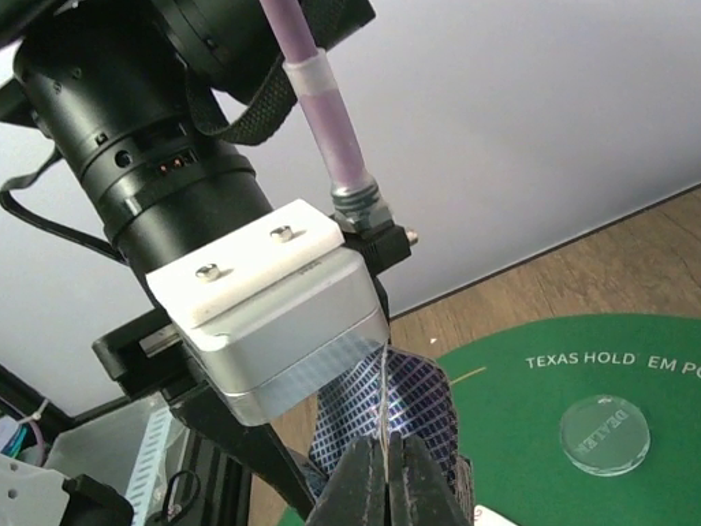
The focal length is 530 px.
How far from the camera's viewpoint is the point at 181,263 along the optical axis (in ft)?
0.47

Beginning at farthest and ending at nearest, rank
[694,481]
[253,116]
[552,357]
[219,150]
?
[552,357] → [694,481] → [219,150] → [253,116]

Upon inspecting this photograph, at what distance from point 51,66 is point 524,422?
14.97 inches

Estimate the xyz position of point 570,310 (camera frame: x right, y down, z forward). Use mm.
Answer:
(200, 43, 473)

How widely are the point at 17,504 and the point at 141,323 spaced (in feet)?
0.85

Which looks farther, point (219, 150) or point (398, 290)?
point (398, 290)

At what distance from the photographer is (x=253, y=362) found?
0.11 meters

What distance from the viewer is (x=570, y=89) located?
0.52 metres

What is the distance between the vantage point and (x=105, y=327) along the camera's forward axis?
0.66 m

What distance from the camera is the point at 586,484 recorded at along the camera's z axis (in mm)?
352

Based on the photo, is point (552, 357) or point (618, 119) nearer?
point (552, 357)

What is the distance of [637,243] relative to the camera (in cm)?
49.6

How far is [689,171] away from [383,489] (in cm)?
64.0

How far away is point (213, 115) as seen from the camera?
19.5cm

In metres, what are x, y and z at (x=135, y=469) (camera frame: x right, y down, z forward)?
(-0.239, 0.230, 0.598)

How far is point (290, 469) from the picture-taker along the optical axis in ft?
0.59

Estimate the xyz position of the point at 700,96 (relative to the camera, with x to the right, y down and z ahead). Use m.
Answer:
(0.359, -0.171, 0.528)

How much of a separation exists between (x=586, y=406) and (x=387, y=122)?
31.6 cm

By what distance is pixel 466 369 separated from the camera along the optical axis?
18.79 inches

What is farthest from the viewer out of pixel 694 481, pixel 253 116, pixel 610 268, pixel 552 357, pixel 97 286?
pixel 97 286

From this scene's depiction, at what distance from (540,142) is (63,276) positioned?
0.54 m

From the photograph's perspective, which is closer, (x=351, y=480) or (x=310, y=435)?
(x=351, y=480)

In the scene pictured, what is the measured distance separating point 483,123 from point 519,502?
13.86 inches
